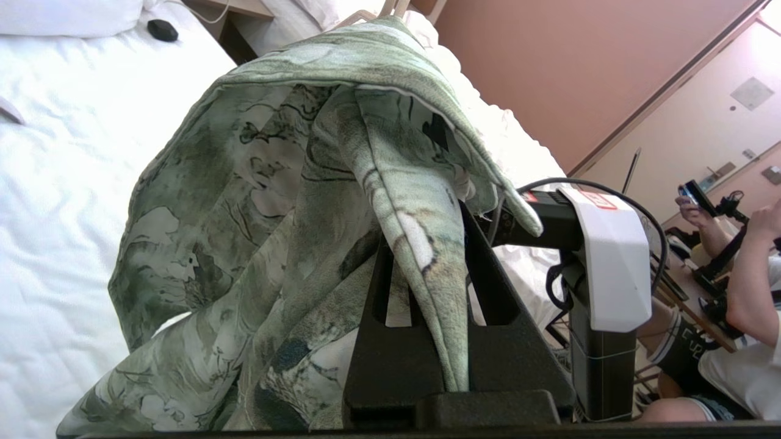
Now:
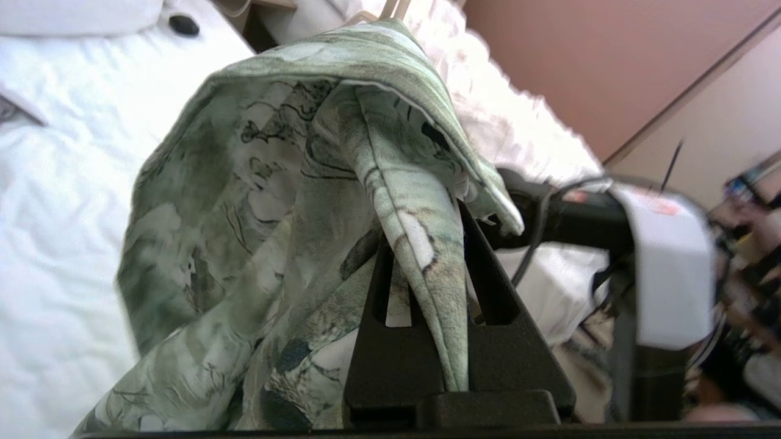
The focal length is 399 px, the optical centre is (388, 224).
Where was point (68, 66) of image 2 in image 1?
[44, 65]
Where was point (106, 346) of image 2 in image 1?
[88, 339]
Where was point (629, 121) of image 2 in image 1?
[592, 134]
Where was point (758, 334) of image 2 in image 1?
[709, 331]
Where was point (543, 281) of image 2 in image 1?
[514, 284]
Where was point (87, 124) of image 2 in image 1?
[65, 122]
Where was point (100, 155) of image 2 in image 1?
[79, 154]
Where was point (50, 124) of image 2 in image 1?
[27, 122]
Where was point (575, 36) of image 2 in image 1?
[540, 54]
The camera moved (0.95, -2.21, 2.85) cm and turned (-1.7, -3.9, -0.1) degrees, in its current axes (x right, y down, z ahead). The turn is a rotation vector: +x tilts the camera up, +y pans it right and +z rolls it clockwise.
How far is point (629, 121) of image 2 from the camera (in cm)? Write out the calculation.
Same point in image 1: (592, 134)
Lens distortion: small
Without the rotation = (592, 134) rotated by (1.7, 3.9, 0.1) degrees = (629, 118)
Shift in y = 118 - 121 = -3 px, too small to triangulate
Depth ≈ 281.0 cm
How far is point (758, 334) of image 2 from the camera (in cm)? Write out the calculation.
Same point in image 1: (709, 331)
Lens distortion: small
Without the rotation = (709, 331) rotated by (1.7, 3.9, 0.1) degrees = (753, 325)
Shift in y = 325 - 334 = -9 px, too small to triangulate
Depth ≈ 111.5 cm
